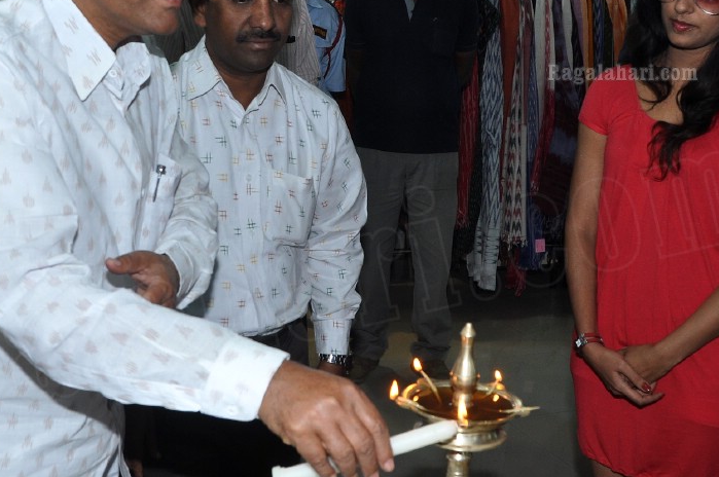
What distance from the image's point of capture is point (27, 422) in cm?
146

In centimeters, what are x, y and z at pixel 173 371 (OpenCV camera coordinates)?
(-23, 16, 114)

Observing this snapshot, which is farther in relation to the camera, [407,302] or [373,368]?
[407,302]

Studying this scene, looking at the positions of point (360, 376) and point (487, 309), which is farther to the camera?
point (487, 309)

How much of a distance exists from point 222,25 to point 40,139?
1.07m

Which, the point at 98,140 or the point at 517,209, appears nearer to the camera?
the point at 98,140

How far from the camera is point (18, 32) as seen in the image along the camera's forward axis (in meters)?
1.39

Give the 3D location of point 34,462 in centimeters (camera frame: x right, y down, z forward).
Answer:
(-51, 35, 146)

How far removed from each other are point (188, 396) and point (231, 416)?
6cm

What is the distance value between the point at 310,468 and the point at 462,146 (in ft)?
15.1

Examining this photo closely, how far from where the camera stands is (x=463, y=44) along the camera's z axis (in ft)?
16.5

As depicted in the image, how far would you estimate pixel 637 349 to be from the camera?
2.27 meters

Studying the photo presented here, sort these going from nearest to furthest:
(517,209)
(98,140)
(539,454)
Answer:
(98,140) → (539,454) → (517,209)

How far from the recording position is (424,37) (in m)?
4.79

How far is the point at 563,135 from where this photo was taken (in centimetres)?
576

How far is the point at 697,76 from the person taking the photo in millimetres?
2286

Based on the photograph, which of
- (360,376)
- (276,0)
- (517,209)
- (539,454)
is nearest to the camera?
(276,0)

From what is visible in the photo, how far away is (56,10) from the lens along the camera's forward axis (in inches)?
57.8

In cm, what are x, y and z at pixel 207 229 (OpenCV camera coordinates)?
(-29, -2, 178)

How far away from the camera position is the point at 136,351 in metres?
1.14

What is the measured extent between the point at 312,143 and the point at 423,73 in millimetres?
2478

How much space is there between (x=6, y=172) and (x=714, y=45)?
1716 millimetres

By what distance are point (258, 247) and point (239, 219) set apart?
8cm
